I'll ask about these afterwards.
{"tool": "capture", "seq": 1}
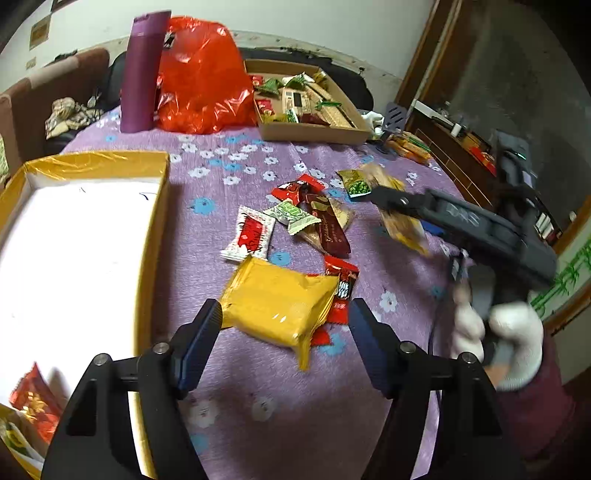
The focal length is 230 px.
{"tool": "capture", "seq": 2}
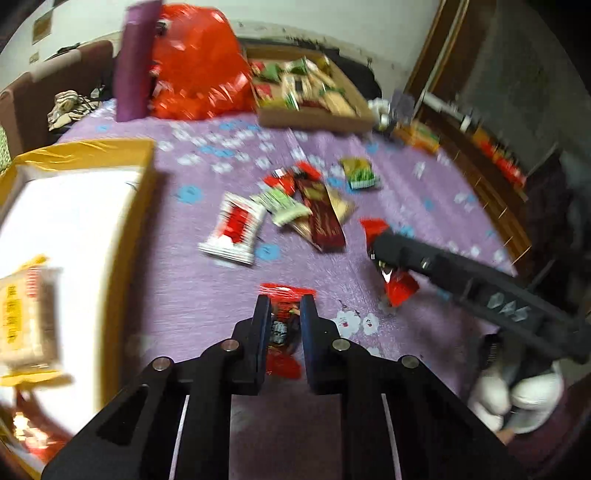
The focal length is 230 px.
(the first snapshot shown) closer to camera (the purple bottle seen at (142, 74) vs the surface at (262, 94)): the purple bottle seen at (142, 74)
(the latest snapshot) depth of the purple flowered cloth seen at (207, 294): 155 mm
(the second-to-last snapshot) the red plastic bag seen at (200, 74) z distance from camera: 271 mm
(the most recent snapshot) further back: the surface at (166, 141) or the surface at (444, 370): the surface at (166, 141)
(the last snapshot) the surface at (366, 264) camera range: 207 mm
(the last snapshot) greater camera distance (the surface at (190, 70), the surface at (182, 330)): the surface at (190, 70)
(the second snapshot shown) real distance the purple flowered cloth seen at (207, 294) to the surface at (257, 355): 90 mm
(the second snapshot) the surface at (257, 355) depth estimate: 77 mm
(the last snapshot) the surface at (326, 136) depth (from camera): 337 mm
